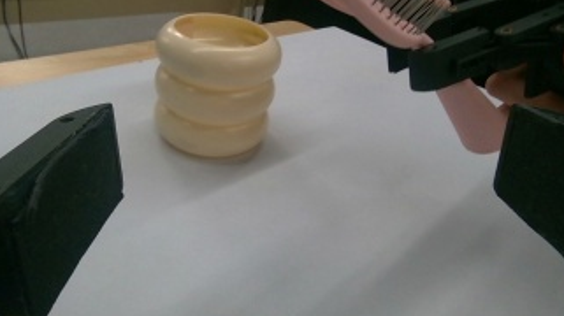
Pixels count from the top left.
Is the 20cm opening of the gripper too small for the cream ribbed jar? Answer yes or no. Answer: No
The pink hairbrush: which way does the cream ribbed jar have to move to get there, right or left? Answer: Right
Does the pink hairbrush have to move farther from or closer to the camera to get to the cream ribbed jar? Answer: Farther
